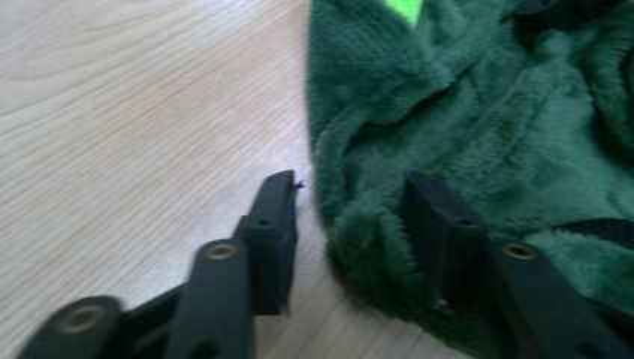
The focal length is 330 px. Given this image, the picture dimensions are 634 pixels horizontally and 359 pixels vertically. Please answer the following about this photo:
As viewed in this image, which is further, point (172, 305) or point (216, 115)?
point (216, 115)

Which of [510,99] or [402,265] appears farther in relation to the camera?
[510,99]

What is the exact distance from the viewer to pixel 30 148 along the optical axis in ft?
0.363

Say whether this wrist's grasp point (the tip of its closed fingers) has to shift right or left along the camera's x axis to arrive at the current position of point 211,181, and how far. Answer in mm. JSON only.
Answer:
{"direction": "left", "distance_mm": 46}

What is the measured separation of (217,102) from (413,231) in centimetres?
8.5

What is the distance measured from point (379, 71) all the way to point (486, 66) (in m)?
0.045

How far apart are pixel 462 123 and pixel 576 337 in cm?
7.0

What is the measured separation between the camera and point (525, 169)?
0.309 ft

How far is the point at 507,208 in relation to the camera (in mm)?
91

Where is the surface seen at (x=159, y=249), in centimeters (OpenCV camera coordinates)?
(-5.1, 2.2, 10.4)

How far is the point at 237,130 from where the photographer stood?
120mm

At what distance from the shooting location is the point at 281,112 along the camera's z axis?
0.123m

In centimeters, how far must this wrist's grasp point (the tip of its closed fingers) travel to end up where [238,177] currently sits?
3.8

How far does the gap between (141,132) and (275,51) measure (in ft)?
0.198

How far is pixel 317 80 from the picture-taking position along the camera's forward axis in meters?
0.108

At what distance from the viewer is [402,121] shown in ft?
0.340

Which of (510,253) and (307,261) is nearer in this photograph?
(510,253)

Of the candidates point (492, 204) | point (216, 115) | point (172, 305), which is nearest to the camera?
point (172, 305)

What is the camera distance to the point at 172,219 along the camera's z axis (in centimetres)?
10.8

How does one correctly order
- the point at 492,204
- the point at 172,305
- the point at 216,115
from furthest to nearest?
1. the point at 216,115
2. the point at 492,204
3. the point at 172,305

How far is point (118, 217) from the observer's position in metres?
0.106

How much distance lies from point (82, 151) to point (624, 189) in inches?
6.78

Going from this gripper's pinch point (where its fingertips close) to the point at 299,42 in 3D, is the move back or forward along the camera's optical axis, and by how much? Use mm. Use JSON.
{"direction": "forward", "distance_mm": 21}

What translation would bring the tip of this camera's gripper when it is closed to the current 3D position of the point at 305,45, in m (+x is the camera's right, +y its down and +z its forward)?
(-0.014, -0.063, 0.021)

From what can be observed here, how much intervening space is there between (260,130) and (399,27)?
0.059 meters

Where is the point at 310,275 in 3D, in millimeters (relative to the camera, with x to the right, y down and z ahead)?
(-2, 31, 106)

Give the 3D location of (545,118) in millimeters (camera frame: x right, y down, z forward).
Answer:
(71, -19, 100)
